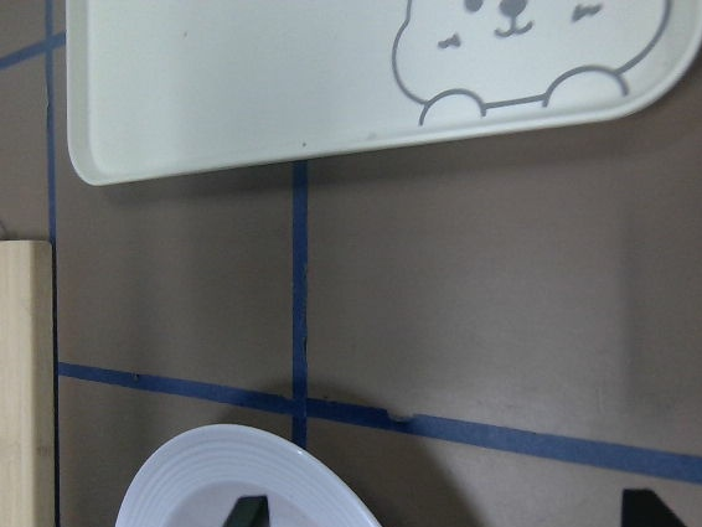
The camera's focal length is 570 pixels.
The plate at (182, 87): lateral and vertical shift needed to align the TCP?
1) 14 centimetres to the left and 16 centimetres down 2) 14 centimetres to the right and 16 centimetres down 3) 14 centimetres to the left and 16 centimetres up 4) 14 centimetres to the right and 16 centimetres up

3

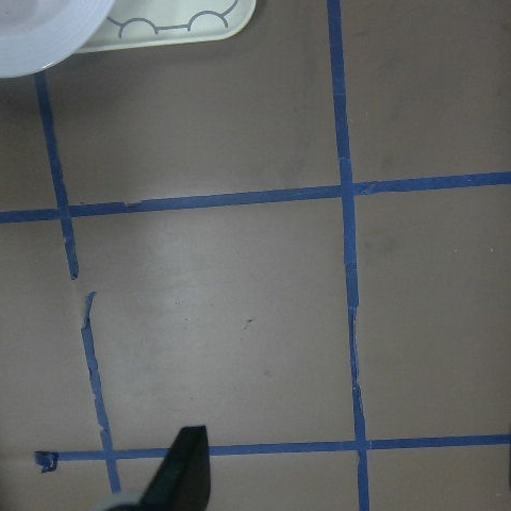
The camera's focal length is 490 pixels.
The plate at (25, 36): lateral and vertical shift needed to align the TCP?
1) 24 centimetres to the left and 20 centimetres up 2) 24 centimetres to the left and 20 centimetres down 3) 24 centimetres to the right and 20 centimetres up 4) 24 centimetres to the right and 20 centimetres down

1

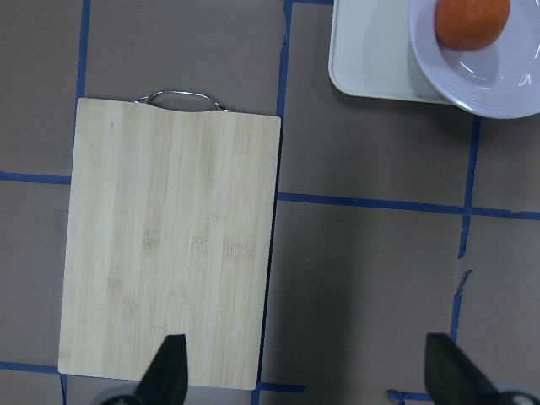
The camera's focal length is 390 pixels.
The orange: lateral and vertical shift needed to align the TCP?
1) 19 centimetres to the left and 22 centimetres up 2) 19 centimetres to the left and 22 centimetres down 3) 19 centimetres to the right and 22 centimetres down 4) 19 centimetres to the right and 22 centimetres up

4

